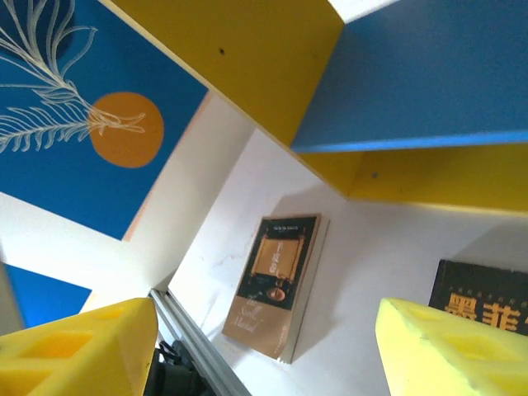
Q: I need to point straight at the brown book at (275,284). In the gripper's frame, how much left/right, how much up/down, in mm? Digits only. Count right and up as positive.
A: 16, -257
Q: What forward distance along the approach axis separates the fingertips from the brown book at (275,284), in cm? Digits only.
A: 30.3
